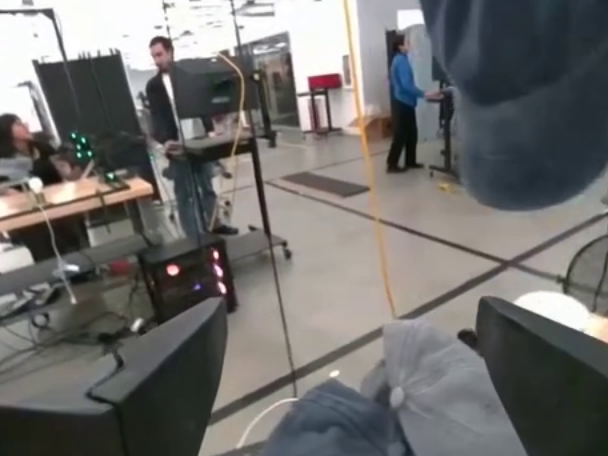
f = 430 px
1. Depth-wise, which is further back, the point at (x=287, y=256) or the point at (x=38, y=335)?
The point at (x=287, y=256)
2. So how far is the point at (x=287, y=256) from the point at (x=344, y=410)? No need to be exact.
About 3.0 m
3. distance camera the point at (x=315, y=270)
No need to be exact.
About 3.1 m
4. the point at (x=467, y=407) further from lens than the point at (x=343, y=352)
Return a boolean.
False
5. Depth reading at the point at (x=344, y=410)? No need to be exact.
About 0.4 m
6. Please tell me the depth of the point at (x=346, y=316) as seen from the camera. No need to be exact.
About 2.5 m
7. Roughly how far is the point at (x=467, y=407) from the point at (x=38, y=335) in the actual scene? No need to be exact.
About 3.0 m
